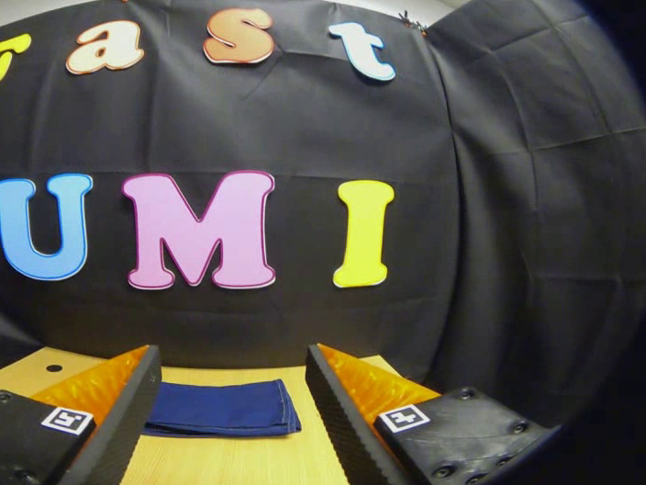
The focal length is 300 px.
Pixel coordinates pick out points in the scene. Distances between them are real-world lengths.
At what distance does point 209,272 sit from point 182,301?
0.373ft

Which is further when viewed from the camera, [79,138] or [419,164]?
[419,164]

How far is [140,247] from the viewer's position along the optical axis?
1.847 ft

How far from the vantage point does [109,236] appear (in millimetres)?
551

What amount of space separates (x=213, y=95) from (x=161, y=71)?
0.149 meters

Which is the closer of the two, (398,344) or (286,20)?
(286,20)

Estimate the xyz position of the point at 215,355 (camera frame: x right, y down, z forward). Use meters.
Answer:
(-0.259, 0.343, 0.687)

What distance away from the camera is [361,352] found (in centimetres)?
82.4

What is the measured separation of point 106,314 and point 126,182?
0.398 m

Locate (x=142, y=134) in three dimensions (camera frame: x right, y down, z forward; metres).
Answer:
(-0.389, -0.277, 0.524)

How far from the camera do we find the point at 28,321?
510 mm

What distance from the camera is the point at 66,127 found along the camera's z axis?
454 millimetres

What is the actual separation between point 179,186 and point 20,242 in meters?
0.493

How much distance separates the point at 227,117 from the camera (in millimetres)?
578

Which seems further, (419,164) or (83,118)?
(419,164)

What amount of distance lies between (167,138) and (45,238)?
0.441m

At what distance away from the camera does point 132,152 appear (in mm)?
527

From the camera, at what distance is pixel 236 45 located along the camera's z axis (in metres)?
0.561

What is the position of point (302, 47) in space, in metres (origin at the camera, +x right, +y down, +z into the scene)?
(-0.007, -0.567, 0.615)

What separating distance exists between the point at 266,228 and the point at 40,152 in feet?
2.049

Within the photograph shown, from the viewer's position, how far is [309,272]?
2.343ft
